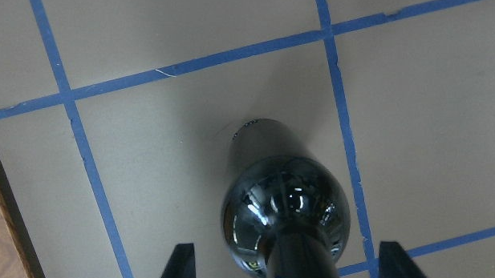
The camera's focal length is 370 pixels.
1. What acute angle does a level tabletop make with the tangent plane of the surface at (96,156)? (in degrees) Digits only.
0
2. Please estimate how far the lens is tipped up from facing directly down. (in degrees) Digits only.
13
